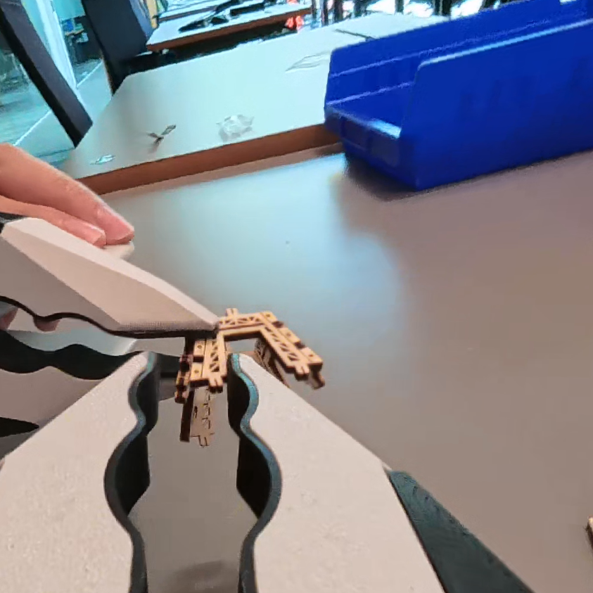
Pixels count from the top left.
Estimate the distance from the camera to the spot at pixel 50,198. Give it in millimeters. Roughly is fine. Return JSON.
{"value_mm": 189}

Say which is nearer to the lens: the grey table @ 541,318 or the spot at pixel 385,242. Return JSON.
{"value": "grey table @ 541,318"}

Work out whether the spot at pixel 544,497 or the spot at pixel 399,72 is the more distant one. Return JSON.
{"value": "spot at pixel 399,72"}

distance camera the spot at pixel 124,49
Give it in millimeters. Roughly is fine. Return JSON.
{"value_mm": 3093}

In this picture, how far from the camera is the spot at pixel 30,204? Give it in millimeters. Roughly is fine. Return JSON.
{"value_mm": 185}

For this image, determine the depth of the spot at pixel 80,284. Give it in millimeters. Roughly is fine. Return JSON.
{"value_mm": 149}

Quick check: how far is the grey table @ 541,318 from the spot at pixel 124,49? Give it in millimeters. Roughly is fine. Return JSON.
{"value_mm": 3196}

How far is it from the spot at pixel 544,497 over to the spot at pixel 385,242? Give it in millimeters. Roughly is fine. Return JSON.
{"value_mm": 265}

